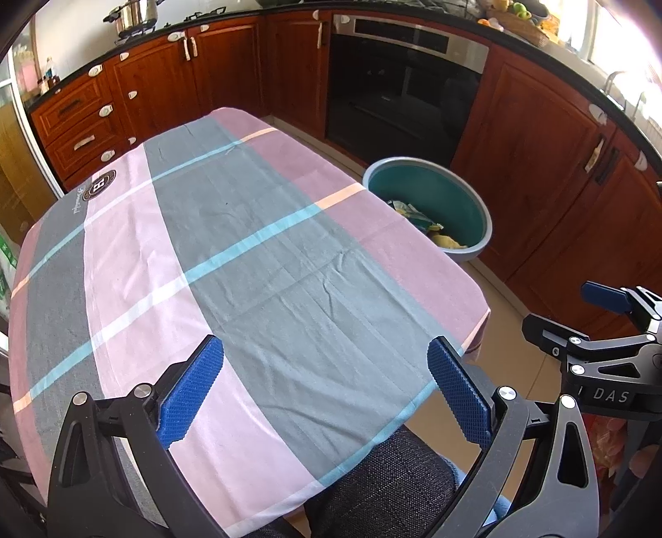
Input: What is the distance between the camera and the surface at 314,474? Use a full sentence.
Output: The distance from the camera to the surface at 314,474 is 132 mm.
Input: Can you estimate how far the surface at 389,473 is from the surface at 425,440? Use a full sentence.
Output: The surface at 425,440 and the surface at 389,473 sit about 509 mm from each other.
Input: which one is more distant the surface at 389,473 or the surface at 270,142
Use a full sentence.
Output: In this photo, of the surface at 389,473 and the surface at 270,142, the more distant one is the surface at 270,142.
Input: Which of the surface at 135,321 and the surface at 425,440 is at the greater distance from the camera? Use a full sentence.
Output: Seen from the camera, of the surface at 135,321 and the surface at 425,440 the further one is the surface at 425,440.
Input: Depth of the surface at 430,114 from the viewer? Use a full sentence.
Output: In camera coordinates, the surface at 430,114 has a depth of 614 mm.
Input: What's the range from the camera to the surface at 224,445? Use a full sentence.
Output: The camera sees the surface at 224,445 at a depth of 140 mm.
